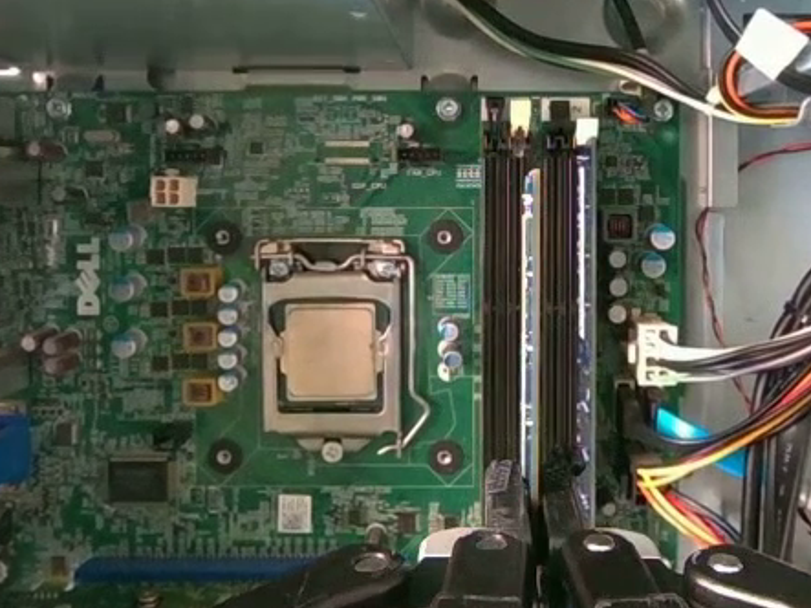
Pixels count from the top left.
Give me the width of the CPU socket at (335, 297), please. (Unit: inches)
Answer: 1.9 inches
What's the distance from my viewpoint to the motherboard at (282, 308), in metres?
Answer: 0.242 metres
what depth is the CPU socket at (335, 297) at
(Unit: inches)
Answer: 9.5 inches
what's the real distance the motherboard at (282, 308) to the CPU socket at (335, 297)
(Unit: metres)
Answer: 0.018 metres
